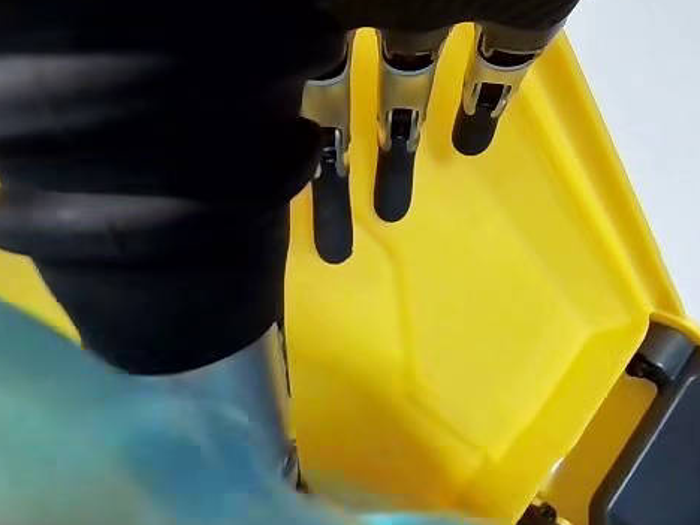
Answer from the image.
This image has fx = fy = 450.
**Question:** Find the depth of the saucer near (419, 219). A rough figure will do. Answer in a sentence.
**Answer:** I can't see the saucer here.

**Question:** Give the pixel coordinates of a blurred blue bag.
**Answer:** (45, 485)

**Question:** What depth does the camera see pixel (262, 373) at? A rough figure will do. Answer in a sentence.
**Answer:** The depth is 3 inches.

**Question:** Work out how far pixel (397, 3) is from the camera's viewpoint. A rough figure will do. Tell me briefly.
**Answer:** Around 3 inches.

